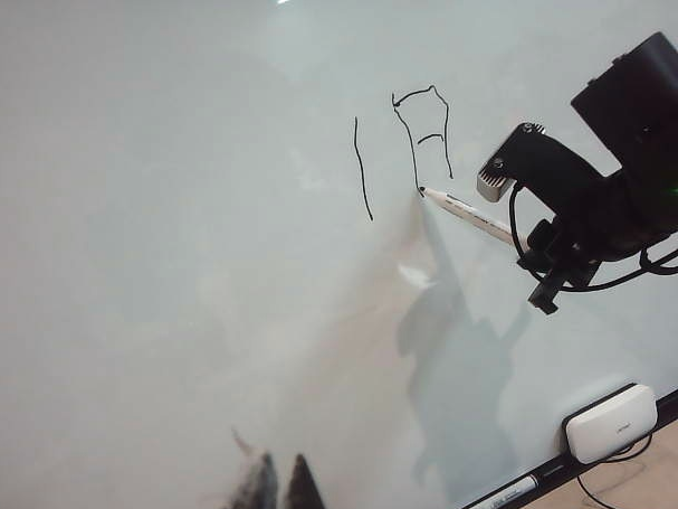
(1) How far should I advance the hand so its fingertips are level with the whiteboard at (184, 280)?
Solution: 349mm in the pointing direction.
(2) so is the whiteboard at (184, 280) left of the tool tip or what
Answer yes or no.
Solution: yes
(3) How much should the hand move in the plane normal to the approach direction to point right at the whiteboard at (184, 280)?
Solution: Shift 132mm left and 162mm down.
